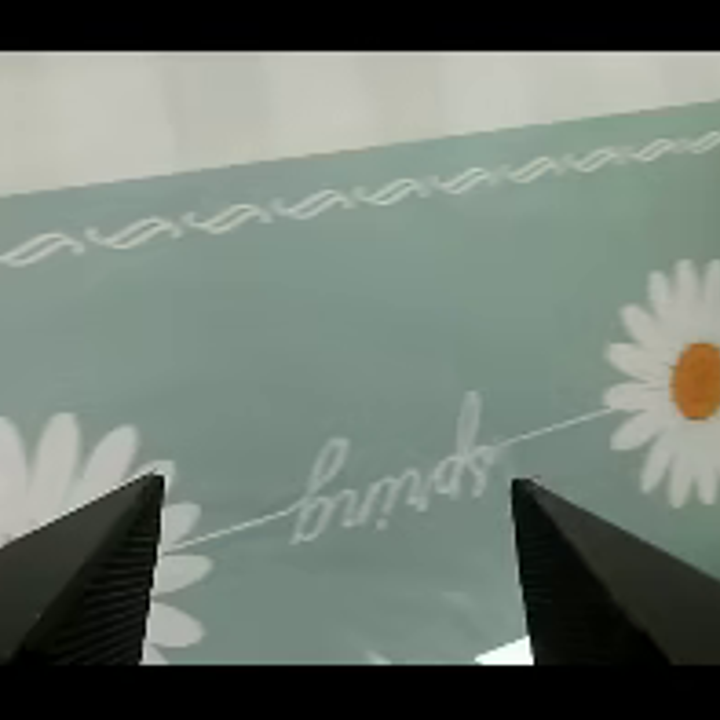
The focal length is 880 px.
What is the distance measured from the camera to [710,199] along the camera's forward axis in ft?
1.412

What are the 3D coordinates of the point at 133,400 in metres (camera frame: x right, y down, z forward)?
(-0.080, 0.014, 0.310)

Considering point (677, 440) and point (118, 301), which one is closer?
point (118, 301)

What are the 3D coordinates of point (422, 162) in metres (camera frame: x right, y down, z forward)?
(0.025, -0.081, 0.360)

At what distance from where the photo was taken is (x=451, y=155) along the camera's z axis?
365 millimetres

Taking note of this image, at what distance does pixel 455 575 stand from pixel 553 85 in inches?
8.52

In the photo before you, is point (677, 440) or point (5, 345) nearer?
point (5, 345)

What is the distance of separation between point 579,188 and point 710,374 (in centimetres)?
12.0

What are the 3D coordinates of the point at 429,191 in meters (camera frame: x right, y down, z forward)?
(0.028, -0.069, 0.361)

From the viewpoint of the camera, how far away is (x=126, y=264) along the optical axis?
1.012 feet

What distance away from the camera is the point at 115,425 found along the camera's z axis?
30.7cm

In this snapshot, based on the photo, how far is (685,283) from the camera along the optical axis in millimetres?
425

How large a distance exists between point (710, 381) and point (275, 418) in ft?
0.752

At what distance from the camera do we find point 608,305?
0.405m

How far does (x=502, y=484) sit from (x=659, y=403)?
97 mm

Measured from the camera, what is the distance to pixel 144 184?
1.018 ft

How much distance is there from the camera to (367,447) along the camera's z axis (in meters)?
0.352

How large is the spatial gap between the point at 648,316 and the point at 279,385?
18.8 cm

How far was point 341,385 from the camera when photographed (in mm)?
346
